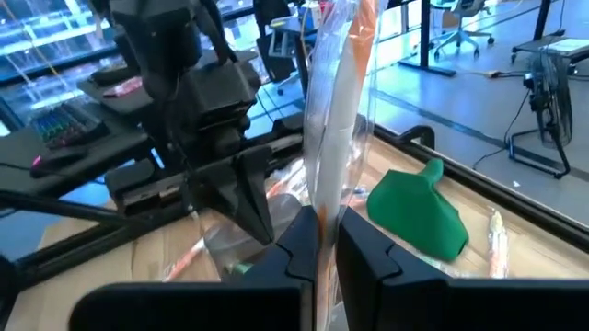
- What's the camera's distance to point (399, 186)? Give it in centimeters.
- Around 46.4 cm
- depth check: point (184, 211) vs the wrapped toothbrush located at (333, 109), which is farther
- Point (184, 211)
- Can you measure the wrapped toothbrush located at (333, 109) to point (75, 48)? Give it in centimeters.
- Around 355.1 cm
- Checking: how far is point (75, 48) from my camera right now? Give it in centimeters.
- Around 273.9 cm
